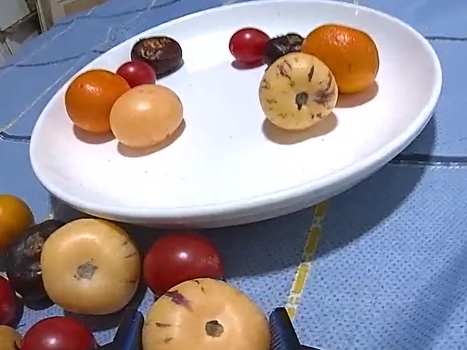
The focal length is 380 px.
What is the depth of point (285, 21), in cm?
28.3
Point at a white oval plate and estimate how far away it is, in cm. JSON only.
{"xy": [231, 170], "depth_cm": 19.5}
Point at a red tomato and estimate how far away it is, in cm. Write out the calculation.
Location: (175, 259)
Edges: (143, 269), (216, 249)
Size in the image = √((216 - 143)² + (269 - 249)²) = 76 px
Physical size ≈ 3.0 cm
Depth = focal length × physical size / size in the image = 380 × 3.0 / 76 = 15.0 cm
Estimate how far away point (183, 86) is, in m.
0.272
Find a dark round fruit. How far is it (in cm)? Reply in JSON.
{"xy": [161, 51], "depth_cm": 28.0}
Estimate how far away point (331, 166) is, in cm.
17.5
